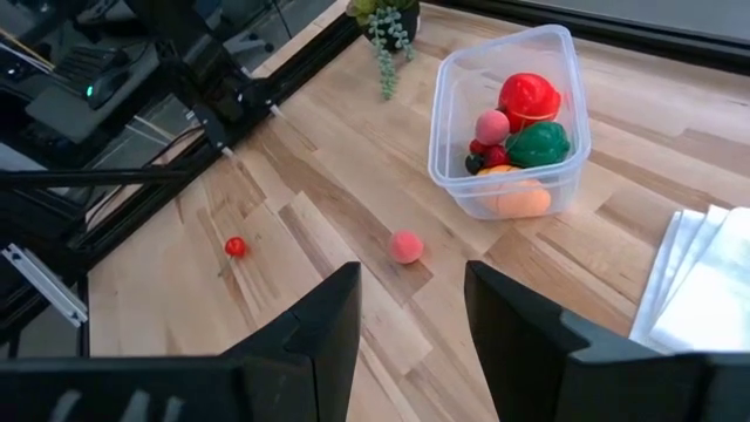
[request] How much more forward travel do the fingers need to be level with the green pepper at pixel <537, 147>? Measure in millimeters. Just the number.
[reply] 239
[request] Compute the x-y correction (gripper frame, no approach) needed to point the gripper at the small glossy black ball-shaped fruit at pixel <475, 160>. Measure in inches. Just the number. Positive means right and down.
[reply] (+3.2, +1.2)
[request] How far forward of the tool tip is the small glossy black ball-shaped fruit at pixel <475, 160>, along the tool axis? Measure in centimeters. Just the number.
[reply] 28.1
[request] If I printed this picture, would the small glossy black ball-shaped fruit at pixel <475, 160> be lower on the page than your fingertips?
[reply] no
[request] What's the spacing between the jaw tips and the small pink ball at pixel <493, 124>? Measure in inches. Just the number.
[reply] 11.5
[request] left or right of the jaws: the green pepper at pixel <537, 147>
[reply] right
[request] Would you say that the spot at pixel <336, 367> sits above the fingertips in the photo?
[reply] no
